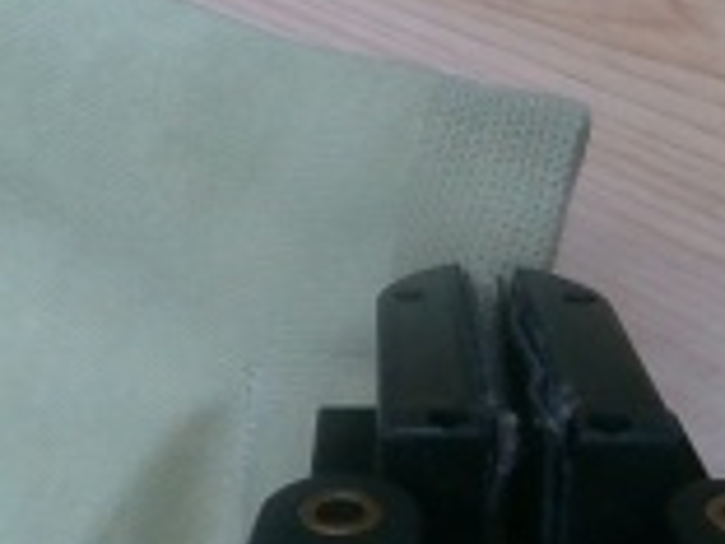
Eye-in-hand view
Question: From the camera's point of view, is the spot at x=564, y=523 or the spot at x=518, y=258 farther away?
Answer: spot at x=518, y=258

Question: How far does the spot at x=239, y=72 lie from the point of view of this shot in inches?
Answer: 4.5

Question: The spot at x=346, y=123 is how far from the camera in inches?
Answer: 4.3

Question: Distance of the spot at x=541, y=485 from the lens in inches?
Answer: 3.0

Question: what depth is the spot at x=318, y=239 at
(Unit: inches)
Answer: 4.5

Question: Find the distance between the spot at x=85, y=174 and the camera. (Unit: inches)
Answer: 4.6

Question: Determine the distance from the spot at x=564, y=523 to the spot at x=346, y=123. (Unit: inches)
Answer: 2.1

